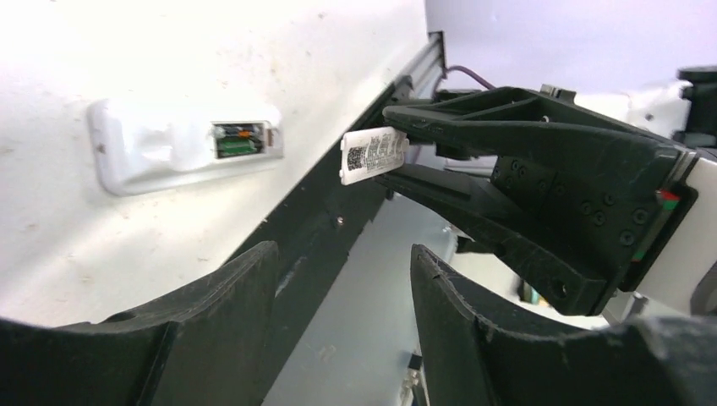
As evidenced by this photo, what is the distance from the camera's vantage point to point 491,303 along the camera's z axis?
8.5 cm

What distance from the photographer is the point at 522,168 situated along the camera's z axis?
19.9 centimetres

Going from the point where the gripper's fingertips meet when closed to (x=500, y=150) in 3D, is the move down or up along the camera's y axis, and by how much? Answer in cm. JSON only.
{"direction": "up", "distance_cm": 4.2}

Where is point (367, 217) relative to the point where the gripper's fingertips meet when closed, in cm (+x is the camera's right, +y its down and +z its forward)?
(1.9, -0.4, 32.8)

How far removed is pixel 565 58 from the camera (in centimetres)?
63.7

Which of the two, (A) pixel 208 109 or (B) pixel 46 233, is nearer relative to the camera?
(B) pixel 46 233

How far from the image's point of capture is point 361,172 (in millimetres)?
175

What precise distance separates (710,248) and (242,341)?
16.1cm

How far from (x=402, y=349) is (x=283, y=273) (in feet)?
1.414

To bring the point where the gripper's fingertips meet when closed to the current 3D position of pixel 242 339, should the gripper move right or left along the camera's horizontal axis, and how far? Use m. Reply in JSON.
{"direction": "left", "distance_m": 0.027}

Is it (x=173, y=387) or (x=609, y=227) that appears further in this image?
(x=609, y=227)

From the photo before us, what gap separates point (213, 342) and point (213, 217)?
184 millimetres

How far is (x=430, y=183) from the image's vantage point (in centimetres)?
19.7

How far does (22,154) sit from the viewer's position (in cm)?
15.6

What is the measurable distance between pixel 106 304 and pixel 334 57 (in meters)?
0.296

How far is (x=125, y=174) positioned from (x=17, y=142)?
0.041m

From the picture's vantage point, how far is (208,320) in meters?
0.080

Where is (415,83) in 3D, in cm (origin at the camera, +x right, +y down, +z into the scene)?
(9.7, -20.3, 59.7)

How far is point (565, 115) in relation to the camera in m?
0.171

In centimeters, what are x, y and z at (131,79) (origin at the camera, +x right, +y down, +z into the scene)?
(-12.1, -6.8, 19.4)

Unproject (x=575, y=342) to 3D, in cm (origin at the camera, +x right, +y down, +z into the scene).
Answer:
(2.5, 1.5, 4.1)

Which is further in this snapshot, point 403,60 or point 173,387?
point 403,60

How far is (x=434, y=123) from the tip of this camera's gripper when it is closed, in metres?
0.077

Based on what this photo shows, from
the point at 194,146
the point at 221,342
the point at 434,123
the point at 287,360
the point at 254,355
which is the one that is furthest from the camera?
the point at 287,360

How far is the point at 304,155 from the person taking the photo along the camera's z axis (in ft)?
1.127

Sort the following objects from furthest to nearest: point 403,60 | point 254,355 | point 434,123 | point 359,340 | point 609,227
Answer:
point 403,60 → point 359,340 → point 434,123 → point 609,227 → point 254,355

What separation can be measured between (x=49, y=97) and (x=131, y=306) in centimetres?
11.4
